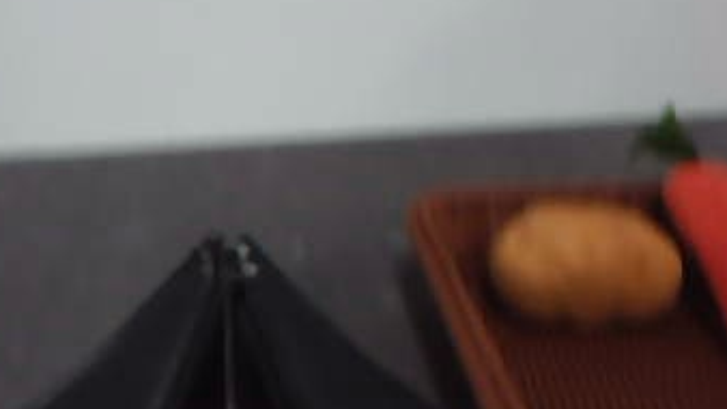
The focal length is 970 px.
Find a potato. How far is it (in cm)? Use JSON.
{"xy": [586, 263], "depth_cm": 48.8}
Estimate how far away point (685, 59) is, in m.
0.825
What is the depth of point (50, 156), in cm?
82.3
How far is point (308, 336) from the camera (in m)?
0.100
